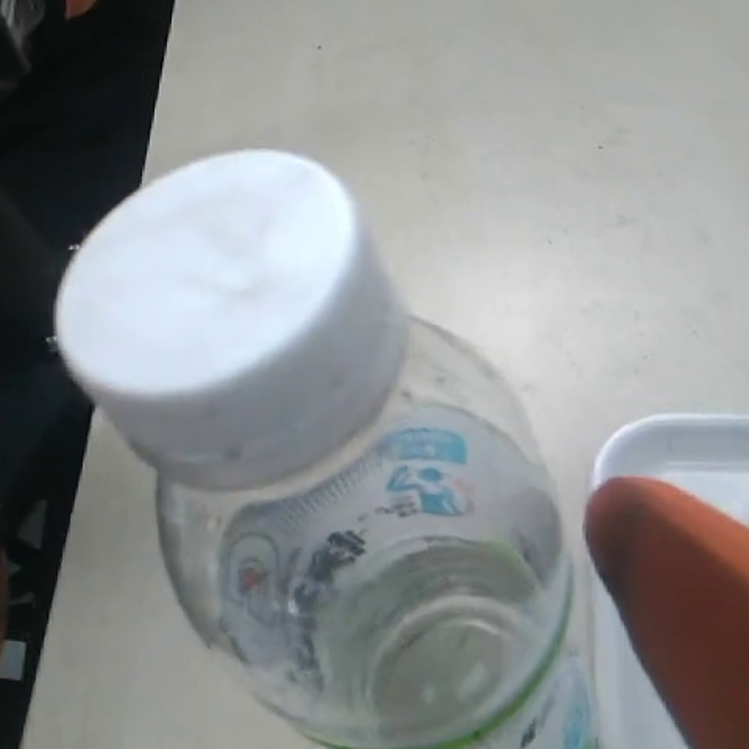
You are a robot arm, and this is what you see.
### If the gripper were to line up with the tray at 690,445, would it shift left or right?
right

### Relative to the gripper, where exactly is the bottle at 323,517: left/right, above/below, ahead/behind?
right 1 millimeter / up 17 millimeters / back 15 millimeters

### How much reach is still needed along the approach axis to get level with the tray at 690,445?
157 millimeters

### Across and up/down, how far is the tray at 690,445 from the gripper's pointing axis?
right 145 millimeters / down 64 millimeters

